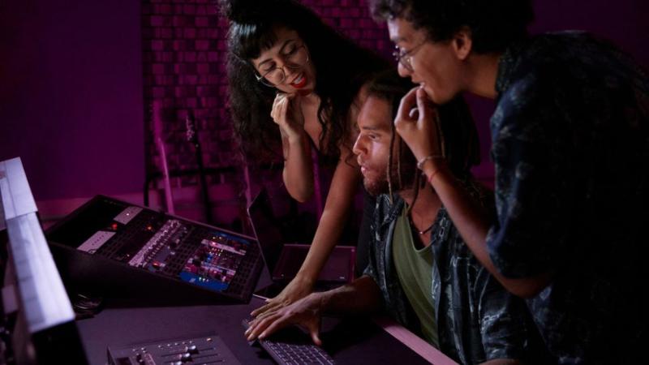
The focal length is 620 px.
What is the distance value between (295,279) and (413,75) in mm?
755

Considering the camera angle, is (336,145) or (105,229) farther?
(336,145)

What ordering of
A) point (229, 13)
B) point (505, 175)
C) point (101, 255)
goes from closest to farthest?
point (505, 175), point (101, 255), point (229, 13)

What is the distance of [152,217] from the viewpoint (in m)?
1.90

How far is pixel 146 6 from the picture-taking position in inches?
163

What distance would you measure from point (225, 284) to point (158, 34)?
2.97m

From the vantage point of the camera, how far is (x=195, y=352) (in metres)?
1.27

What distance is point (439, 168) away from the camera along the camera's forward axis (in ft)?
3.63

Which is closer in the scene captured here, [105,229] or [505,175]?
[505,175]

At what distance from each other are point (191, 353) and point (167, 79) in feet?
10.9

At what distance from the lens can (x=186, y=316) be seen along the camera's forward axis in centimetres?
153

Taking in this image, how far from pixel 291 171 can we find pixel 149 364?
1.14 m

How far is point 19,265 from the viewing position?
2.44ft

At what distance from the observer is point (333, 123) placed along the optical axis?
6.57 ft

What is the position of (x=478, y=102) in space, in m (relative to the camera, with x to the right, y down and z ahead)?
(1.24, -0.64, 5.01)

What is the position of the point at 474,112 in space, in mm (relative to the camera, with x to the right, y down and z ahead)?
(1211, -565, 5000)

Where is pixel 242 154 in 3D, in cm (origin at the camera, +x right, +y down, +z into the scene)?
(-31, -11, 235)

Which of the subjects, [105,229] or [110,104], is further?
[110,104]

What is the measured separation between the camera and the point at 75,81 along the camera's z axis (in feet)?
13.4

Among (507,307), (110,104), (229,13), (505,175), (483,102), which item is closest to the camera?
(505,175)

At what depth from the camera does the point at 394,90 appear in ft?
5.56

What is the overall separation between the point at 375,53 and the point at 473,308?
1.08 meters

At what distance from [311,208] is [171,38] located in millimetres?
1602
